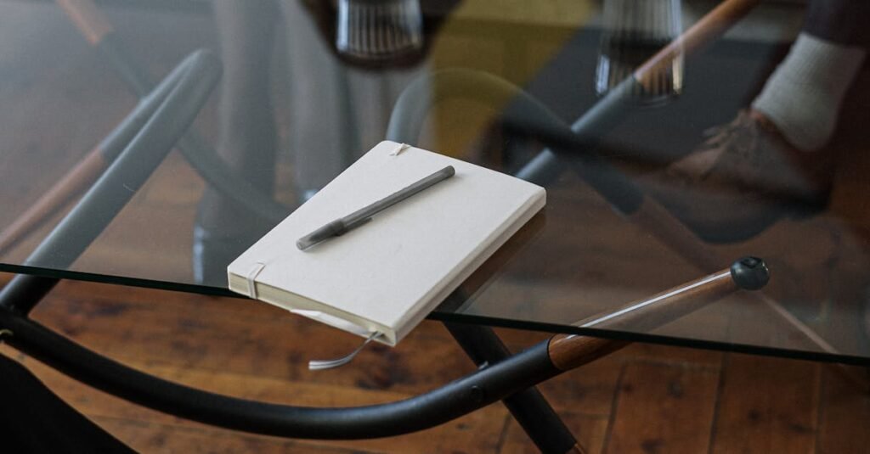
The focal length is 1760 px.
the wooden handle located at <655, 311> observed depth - 131 centimeters
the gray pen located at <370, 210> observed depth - 138 centimeters
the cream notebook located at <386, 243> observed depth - 134 centimeters
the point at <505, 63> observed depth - 169 centimeters
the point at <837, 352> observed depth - 128 centimeters
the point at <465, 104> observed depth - 163 centimeters
